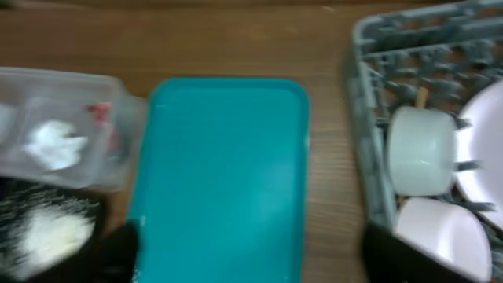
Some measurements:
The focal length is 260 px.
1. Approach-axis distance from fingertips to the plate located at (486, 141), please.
About 9.5 inches
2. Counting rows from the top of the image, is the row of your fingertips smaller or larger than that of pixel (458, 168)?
Larger
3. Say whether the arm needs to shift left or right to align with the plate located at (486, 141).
Right
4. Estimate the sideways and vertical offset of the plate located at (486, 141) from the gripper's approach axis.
12.6 inches to the right and 2.8 inches down
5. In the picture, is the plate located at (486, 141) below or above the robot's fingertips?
Above
